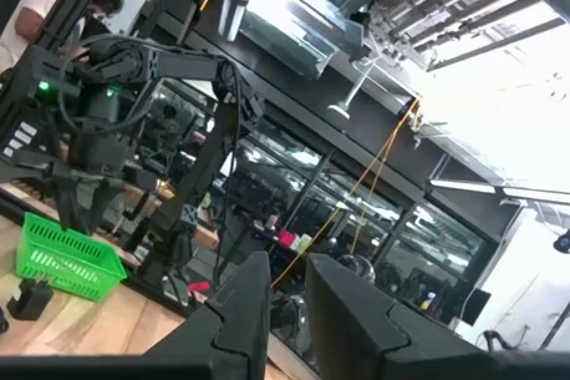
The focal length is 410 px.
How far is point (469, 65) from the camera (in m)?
3.40
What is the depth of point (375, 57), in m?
3.76
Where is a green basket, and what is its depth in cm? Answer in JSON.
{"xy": [64, 257], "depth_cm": 55.6}
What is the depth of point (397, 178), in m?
4.38
